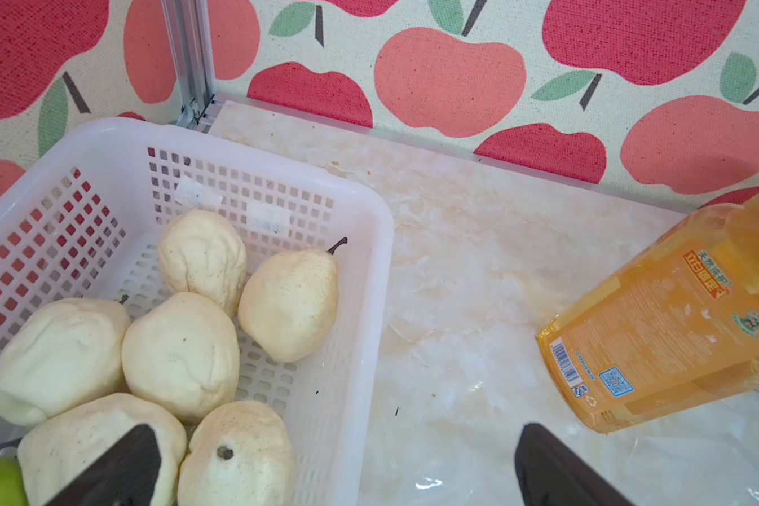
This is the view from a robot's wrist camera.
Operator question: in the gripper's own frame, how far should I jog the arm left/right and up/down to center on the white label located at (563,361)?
197mm to the right; 163mm down

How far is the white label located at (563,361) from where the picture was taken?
334mm

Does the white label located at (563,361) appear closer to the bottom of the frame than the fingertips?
no

